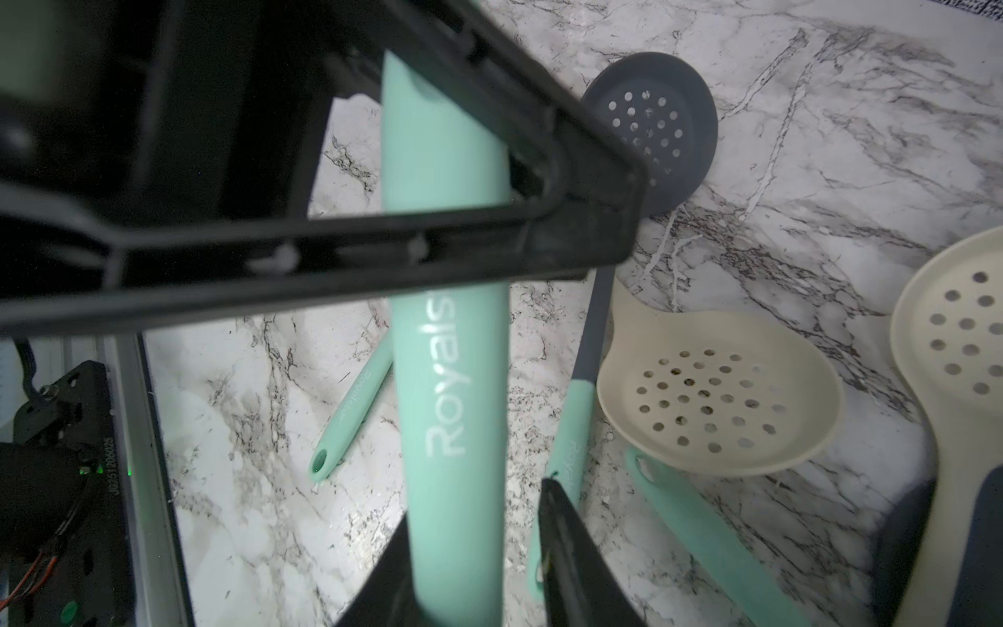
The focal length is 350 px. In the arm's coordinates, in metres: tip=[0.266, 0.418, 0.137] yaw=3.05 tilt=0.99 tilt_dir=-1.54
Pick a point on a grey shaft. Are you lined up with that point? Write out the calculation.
Grey shaft: pixel (590, 349)
Where the gripper would land if it went straight down: (528, 510)
Offset right in the image ~ 0.043 m
Offset up in the image ~ 0.080 m
Image right, in the arm's axes = (cos(yaw), sin(yaw)) = (cos(3.05), sin(3.05)) = (-0.996, 0.091)
Image up, in the arm's axes = (-sin(yaw), cos(yaw)) = (-0.091, -0.996)
Move = offset right * image right + offset up * image up = 0.043 * (-0.996, 0.091) + 0.080 * (-0.091, -0.996) = (-0.050, -0.076) m
Target = tip + move = (0.266, 0.418) + (-0.050, -0.076) = (0.216, 0.342) m
Length of the move = sqrt((-0.050)**2 + (-0.076)**2) = 0.091 m
Lined up (within 0.02 m)? 0.091 >= 0.02, so no
